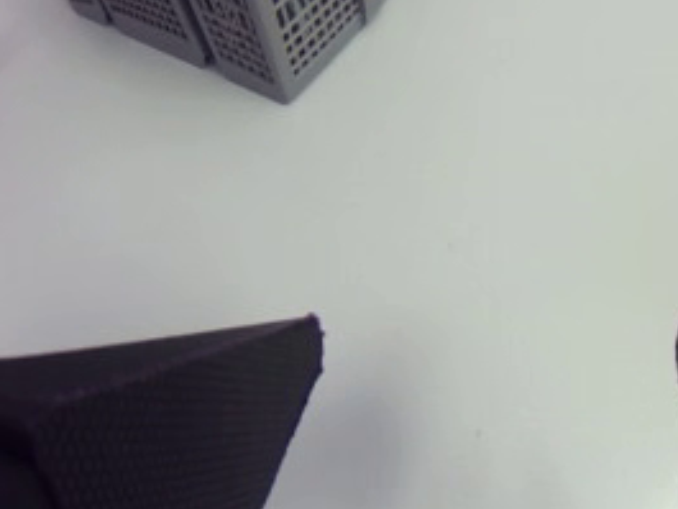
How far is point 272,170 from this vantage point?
278mm

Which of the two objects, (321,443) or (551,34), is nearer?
(321,443)

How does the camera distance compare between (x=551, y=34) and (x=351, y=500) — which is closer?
(x=351, y=500)

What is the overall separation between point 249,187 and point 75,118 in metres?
0.134

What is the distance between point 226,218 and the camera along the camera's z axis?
27.3 cm

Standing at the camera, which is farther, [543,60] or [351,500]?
[543,60]

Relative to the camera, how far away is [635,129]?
0.251 m

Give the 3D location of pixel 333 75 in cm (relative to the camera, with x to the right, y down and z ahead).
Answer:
(-0.5, -9.2, 29.5)

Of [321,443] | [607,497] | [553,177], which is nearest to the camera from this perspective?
[607,497]

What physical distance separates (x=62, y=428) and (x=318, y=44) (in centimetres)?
25.8

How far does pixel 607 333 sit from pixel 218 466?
7.43 inches

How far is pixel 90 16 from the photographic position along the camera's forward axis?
350mm

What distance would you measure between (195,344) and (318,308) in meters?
0.168

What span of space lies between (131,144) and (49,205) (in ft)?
0.196

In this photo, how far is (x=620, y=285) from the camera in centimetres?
22.4

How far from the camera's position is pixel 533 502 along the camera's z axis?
0.655 feet

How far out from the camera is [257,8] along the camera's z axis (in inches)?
9.01

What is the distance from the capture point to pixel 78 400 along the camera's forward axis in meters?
0.053

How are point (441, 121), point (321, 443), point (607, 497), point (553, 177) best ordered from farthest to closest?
point (441, 121), point (553, 177), point (321, 443), point (607, 497)

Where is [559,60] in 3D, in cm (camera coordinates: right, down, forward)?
(11.2, -10.1, 27.4)

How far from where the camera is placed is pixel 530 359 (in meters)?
0.221

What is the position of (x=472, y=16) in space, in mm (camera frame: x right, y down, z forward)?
(69, -131, 296)

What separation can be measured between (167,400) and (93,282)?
0.231m
